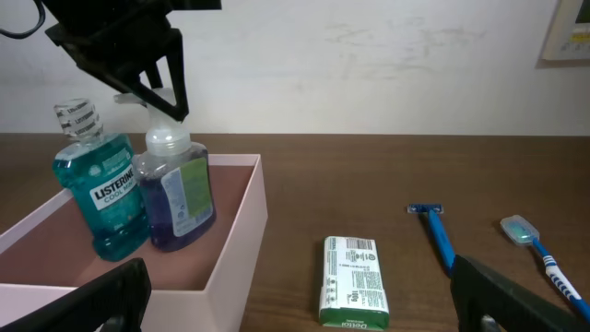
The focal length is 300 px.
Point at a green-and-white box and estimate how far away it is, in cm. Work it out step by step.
Position in the image: (353, 300)
Opposite edges: (323, 281), (382, 285)
Size in the image = √((382 − 323)² + (285 − 281)²) = 59 px
True size ≈ 5.1 cm
Depth = focal length × true size / size in the image = 300 × 5.1 / 59 = 25.9 cm
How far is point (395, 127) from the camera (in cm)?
60.4
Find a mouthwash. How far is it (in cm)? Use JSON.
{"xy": [93, 169], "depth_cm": 28.5}
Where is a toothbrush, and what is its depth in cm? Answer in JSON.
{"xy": [521, 231], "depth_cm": 32.7}
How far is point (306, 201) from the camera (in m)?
0.421
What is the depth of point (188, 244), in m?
0.340
